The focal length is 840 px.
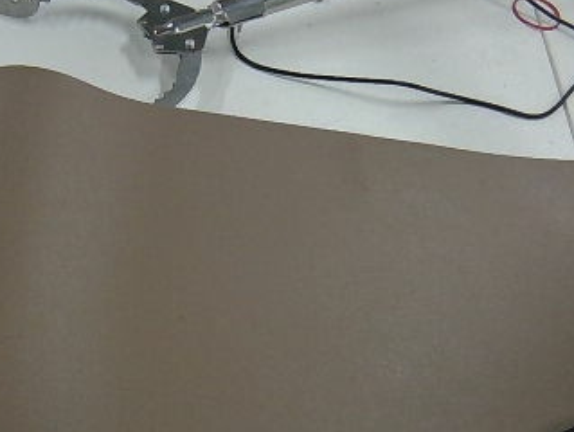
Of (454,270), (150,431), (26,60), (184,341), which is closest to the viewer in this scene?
(150,431)

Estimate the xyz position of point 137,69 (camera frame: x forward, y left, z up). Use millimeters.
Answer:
(566, 100, 98)

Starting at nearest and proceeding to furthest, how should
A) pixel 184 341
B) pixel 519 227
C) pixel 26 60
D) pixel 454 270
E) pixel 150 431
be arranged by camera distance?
pixel 150 431 → pixel 184 341 → pixel 454 270 → pixel 519 227 → pixel 26 60

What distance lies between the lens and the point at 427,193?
40.1 cm

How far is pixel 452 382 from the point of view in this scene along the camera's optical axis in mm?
337

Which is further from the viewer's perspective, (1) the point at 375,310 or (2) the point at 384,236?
(2) the point at 384,236

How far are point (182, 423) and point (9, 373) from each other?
0.213ft

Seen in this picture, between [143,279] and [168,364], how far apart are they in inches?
1.56

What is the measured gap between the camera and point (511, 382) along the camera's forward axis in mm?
344

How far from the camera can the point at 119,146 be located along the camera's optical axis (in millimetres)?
374

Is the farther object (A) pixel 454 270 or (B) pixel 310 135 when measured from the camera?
(B) pixel 310 135

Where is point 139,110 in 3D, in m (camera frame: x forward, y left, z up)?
(0.391, 0.069, 0.049)

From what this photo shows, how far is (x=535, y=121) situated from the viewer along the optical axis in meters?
0.626

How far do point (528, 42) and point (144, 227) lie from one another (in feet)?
1.450

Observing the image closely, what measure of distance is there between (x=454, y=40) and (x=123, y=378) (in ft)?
1.490

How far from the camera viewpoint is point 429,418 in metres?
0.324

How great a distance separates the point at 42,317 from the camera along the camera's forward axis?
1.017ft

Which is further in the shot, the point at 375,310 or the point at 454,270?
the point at 454,270

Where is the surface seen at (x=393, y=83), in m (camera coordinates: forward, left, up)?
(0.617, -0.076, 0.094)

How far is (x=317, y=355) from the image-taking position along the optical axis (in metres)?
0.329

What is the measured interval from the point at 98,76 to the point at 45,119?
18.8 cm

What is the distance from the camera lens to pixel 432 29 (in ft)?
2.196

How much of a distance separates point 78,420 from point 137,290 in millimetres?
60
